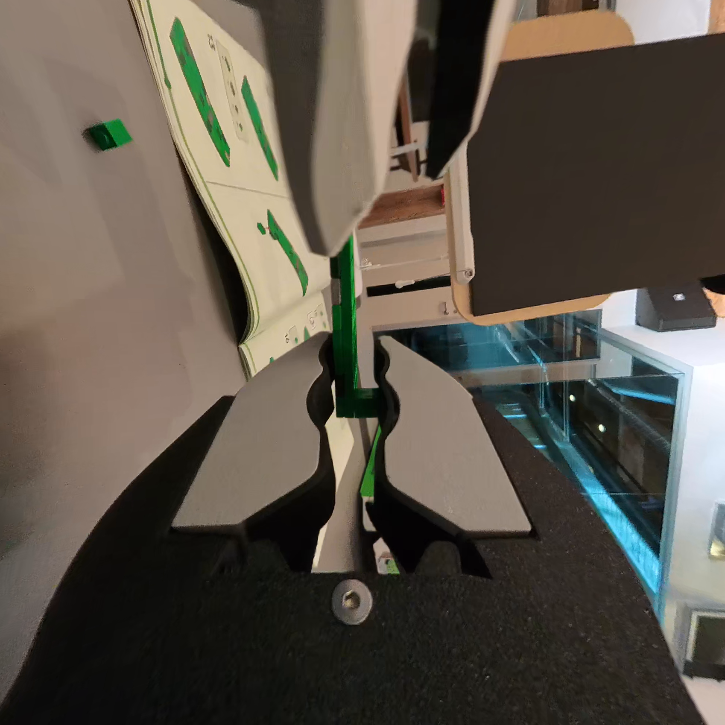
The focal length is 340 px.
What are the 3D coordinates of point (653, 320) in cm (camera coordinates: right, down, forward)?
(265.3, -37.8, 322.2)

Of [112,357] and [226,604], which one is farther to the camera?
[112,357]

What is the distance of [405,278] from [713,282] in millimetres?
2672

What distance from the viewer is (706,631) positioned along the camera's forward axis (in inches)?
112.59

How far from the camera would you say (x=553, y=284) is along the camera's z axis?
474mm

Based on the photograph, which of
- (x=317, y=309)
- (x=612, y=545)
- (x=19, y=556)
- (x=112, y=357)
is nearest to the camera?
(x=612, y=545)

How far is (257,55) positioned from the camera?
278 mm

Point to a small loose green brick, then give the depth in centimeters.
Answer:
(107, 134), 12.9 centimeters

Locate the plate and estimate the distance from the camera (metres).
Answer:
[344, 344], 0.109 metres

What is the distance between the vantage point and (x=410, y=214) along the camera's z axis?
7.840 feet

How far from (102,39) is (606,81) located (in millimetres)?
520

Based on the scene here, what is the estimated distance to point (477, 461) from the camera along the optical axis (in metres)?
0.08

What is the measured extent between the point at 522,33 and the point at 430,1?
16.97 inches

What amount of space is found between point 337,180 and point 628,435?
526.1cm

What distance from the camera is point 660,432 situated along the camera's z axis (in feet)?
11.55

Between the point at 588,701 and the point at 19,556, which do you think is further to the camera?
the point at 19,556

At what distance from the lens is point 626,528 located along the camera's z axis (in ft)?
13.23

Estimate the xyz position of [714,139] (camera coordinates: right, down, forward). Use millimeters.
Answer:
(441, -280, 446)

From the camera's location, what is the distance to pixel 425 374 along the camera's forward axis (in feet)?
0.34
